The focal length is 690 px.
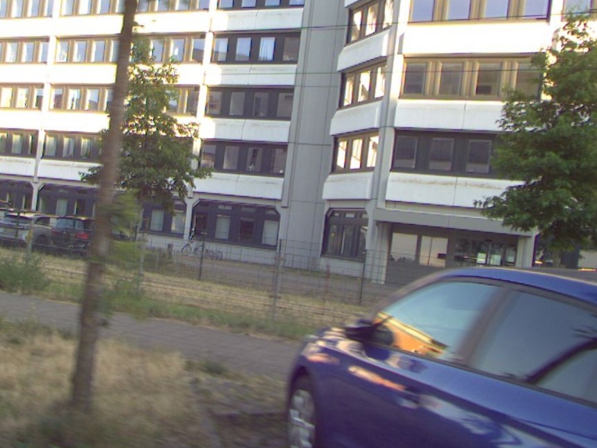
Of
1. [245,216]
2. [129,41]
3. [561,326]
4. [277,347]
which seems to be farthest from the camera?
[245,216]

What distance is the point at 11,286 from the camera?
35.1ft

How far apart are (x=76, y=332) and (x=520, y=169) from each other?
1594 cm

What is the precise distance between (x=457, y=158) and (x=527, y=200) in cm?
1167

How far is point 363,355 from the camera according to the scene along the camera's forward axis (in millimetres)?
3862

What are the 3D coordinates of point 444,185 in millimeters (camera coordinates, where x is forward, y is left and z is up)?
(30964, -6024, 1563)

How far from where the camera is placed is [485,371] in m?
2.99

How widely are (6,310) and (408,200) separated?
980 inches

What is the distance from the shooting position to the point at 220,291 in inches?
707

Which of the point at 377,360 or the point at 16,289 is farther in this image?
the point at 16,289

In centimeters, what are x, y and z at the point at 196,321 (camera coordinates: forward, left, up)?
(968, 146, -134)

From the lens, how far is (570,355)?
116 inches

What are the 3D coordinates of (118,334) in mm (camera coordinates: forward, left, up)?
(6908, 1861, -1105)

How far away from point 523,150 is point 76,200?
102 feet

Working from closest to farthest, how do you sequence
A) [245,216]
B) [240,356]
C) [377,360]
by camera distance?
[377,360] → [240,356] → [245,216]

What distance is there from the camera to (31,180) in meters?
45.2

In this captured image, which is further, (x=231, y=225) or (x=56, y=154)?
(x=56, y=154)

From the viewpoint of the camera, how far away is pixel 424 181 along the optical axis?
103 ft

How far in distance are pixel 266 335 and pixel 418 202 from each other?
22.7 m

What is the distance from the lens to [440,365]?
3.14m

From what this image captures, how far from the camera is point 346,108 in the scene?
3516 cm

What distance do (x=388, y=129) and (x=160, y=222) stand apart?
17.0 meters

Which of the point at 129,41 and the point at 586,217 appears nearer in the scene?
the point at 129,41
